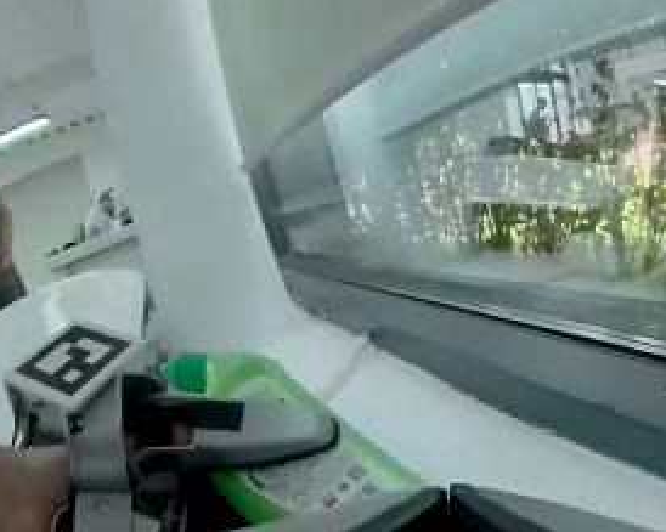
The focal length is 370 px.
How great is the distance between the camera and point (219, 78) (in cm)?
63.3

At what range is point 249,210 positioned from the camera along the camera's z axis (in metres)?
0.677

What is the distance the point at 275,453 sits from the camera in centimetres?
19.0

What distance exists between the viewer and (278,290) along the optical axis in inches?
27.79

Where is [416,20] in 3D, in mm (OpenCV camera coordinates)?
(56, -196, 262)

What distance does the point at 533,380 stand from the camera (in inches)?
10.15

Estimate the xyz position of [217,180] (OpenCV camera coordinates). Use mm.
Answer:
(-203, -147, 657)

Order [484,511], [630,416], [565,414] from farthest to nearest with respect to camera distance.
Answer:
1. [565,414]
2. [630,416]
3. [484,511]

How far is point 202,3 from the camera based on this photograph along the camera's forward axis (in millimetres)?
602

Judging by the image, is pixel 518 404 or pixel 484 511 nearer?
pixel 484 511

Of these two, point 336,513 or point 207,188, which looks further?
point 207,188

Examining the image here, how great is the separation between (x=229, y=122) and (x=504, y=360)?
0.594 metres

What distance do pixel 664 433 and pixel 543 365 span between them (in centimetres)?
11.8

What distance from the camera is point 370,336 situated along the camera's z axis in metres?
0.529

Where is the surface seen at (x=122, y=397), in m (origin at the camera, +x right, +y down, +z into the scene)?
(-0.116, 0.067, 0.190)

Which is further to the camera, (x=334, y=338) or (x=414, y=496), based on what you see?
(x=334, y=338)

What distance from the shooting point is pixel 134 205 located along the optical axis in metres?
0.628

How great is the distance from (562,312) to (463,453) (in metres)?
0.176

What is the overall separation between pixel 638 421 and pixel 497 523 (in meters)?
0.198

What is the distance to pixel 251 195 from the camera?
2.218 ft

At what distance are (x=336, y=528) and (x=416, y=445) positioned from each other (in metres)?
0.263

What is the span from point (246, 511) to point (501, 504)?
0.522 feet

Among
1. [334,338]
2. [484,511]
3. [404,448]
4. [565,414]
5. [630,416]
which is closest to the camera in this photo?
[484,511]
